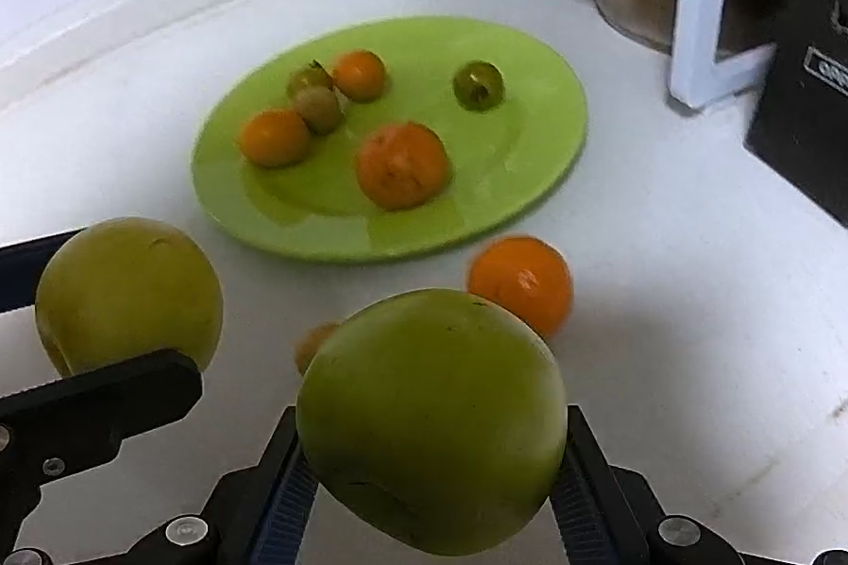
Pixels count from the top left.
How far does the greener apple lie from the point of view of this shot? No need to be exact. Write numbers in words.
Eighty-five millimetres

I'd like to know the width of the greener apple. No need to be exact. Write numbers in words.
Forty-six millimetres

